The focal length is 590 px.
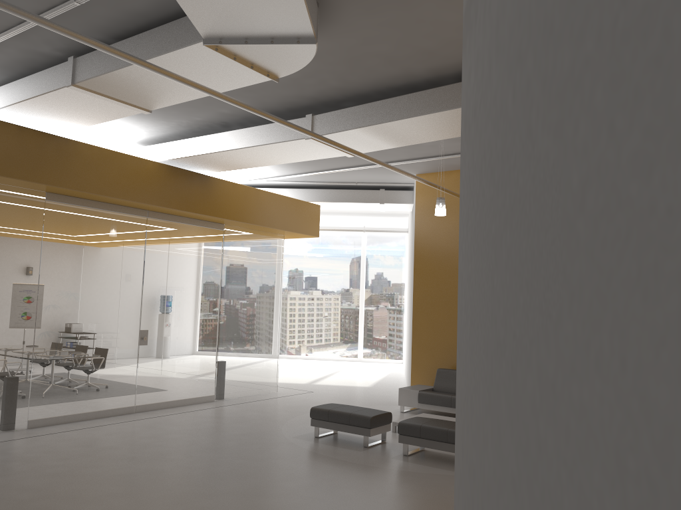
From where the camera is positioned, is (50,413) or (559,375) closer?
(559,375)

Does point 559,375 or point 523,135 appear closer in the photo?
point 559,375

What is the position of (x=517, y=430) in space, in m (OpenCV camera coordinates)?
(0.54, 0.53, 1.78)

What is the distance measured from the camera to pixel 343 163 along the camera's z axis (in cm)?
1110

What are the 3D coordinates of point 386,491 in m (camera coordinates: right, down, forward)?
(0.45, 2.36, 5.87)

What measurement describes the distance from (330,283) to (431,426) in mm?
12840

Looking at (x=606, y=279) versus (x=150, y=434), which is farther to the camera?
(x=150, y=434)

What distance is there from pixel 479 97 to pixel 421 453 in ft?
18.7

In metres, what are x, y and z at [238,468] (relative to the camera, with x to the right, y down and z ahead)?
(-1.13, 2.36, 6.50)

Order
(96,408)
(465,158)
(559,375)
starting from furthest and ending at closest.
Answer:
(96,408) → (465,158) → (559,375)

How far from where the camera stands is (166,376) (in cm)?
997

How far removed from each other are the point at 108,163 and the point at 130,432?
383 centimetres

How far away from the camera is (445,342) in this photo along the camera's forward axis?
11082 millimetres

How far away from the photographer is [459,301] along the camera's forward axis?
3.42 m

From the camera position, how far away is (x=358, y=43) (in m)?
6.01

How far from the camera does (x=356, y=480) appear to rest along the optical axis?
621 centimetres

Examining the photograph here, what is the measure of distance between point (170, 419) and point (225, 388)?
2045 mm

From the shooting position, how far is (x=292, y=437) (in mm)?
8125

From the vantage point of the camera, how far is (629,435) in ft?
3.13

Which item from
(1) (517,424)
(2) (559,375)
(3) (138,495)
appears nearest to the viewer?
(2) (559,375)

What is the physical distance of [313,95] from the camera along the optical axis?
297 inches

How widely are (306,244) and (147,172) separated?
11.1m

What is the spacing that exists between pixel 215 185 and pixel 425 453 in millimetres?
5699
